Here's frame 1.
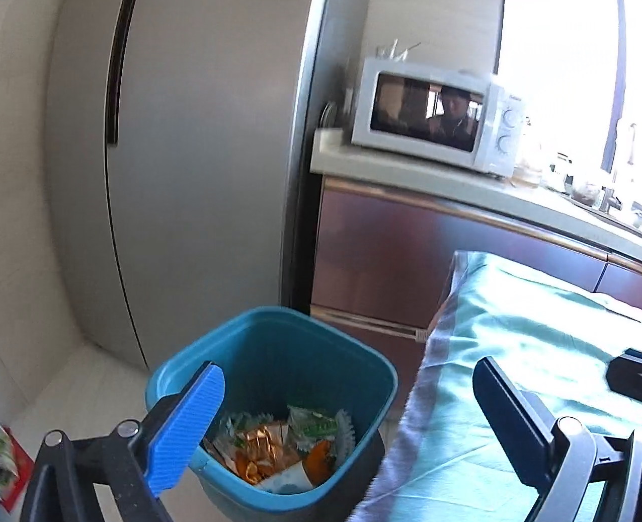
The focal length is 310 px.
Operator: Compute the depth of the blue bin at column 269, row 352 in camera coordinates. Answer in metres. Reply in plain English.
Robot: The distance from the camera to the blue bin at column 269, row 352 is 0.349 m.
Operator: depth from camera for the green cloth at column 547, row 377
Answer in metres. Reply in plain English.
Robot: The range from the camera to the green cloth at column 547, row 377 is 0.202 m.
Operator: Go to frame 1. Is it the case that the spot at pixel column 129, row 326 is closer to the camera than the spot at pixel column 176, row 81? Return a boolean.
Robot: false
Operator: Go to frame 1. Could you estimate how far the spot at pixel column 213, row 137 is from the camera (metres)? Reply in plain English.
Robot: Seen from the camera, the spot at pixel column 213, row 137 lies at a depth of 0.542 m.
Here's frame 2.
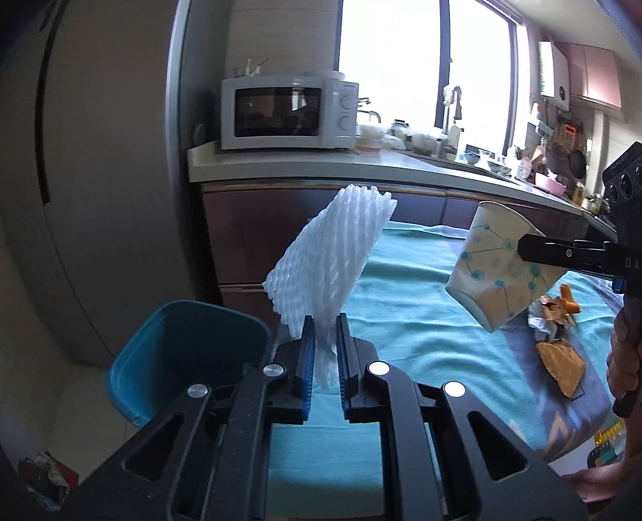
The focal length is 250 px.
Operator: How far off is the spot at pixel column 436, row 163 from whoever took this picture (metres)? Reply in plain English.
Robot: Judging by eye, the spot at pixel column 436, row 163 is 1.060 m from the camera.
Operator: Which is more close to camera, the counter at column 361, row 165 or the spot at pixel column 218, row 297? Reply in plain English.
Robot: Of the counter at column 361, row 165 and the spot at pixel column 218, row 297, the one in front from the camera's view is the counter at column 361, row 165.
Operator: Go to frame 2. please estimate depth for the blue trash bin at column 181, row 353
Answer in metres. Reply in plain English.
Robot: From where the picture was taken, the blue trash bin at column 181, row 353 is about 0.326 m away.
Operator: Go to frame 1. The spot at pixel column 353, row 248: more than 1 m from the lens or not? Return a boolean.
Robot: false
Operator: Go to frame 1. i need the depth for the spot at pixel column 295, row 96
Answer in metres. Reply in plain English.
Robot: In camera coordinates, the spot at pixel column 295, row 96 has a depth of 0.482 m.
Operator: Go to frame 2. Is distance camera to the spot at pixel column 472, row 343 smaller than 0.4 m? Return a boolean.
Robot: true
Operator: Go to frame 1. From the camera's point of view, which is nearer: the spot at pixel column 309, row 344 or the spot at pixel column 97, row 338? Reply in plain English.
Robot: From the camera's viewpoint, the closer of the spot at pixel column 309, row 344 and the spot at pixel column 97, row 338 is the spot at pixel column 309, row 344.
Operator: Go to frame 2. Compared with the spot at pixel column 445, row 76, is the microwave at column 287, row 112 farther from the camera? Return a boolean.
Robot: false
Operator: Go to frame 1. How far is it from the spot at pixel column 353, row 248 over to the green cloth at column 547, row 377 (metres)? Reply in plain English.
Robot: In the real scene, the spot at pixel column 353, row 248 and the green cloth at column 547, row 377 are separated by 0.501 m, point to point.
